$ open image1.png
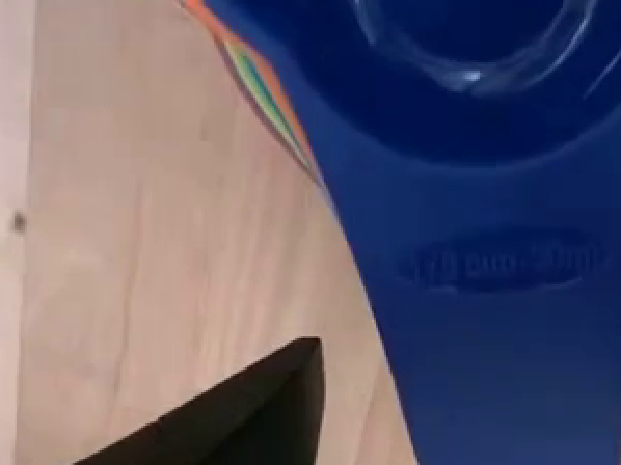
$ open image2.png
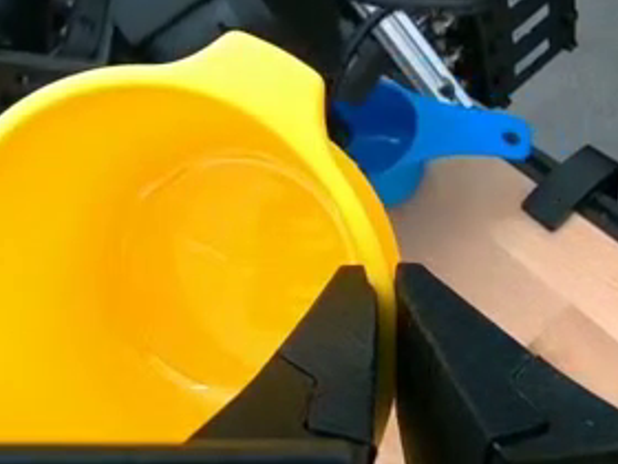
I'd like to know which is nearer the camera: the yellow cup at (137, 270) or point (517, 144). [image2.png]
yellow cup at (137, 270)
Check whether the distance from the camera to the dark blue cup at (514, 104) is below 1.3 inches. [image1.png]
no
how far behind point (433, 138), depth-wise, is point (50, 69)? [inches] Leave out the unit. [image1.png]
3.3
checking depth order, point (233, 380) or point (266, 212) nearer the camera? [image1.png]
point (233, 380)
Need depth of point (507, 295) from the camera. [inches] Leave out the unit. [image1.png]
3.5
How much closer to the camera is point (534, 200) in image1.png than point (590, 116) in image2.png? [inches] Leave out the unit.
48.6
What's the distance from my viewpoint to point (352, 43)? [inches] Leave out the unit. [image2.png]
14.2
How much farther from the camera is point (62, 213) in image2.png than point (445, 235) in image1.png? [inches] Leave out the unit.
1.7
